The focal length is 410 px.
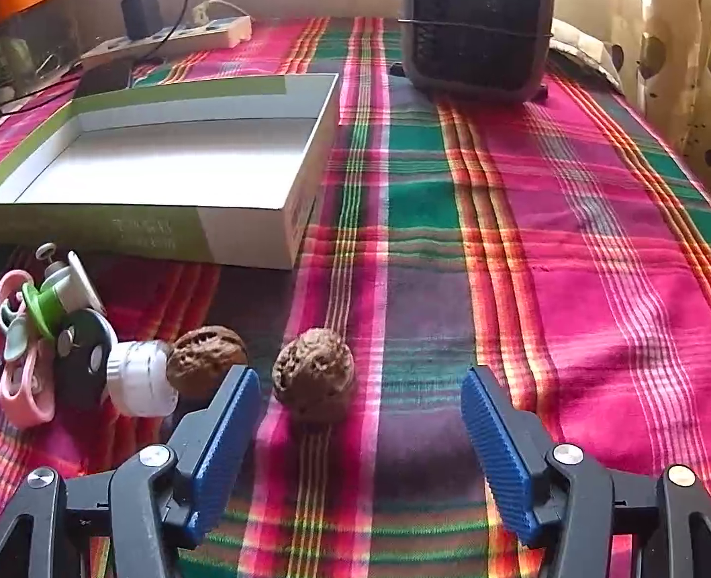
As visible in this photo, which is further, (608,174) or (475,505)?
(608,174)

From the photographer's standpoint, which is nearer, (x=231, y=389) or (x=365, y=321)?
(x=231, y=389)

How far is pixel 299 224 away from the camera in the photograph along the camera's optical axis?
0.186 metres

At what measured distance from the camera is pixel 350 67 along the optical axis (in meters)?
0.354

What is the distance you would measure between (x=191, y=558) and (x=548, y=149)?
0.304m

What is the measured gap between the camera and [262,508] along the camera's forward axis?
118 millimetres

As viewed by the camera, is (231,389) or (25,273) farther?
(25,273)

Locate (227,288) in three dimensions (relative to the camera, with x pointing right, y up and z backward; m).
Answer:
(-0.057, 0.000, -0.179)

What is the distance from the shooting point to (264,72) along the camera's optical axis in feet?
1.149

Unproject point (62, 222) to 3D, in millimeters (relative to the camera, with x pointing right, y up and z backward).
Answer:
(-156, 33, -178)

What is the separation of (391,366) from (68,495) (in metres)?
0.117

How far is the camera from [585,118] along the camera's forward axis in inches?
11.61

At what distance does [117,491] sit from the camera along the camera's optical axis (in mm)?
62

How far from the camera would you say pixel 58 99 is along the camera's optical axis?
0.379m

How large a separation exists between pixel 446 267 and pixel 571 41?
14.39 inches

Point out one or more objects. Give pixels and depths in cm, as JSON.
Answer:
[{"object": "small grey heater", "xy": [477, 20], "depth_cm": 24.7}, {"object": "shallow green-and-white box", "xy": [172, 168], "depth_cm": 24.3}]

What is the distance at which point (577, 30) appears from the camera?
35.4 centimetres

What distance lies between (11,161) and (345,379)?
0.974 ft
